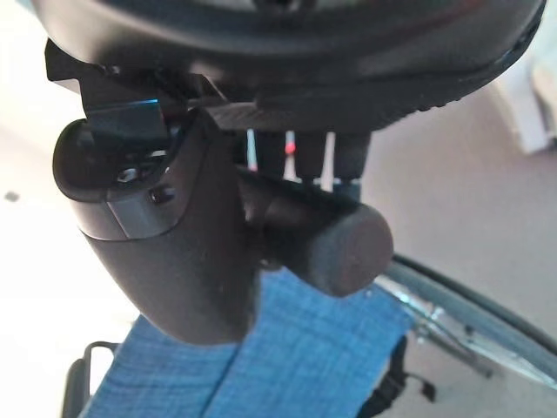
the spot at (x=164, y=232) vs the spot at (x=540, y=352) closest = the spot at (x=164, y=232)
range the spot at (x=148, y=383) to the spot at (x=540, y=352) = 18.4 centimetres
depth to the spot at (x=148, y=383) = 15.2 centimetres
depth at the spot at (x=342, y=142) = 9.1 centimetres
point-to-point distance the spot at (x=278, y=165)–the spot at (x=114, y=361) = 14.2 centimetres
proximity winner the spot at (x=278, y=165) vs the spot at (x=240, y=208) = the spot at (x=240, y=208)
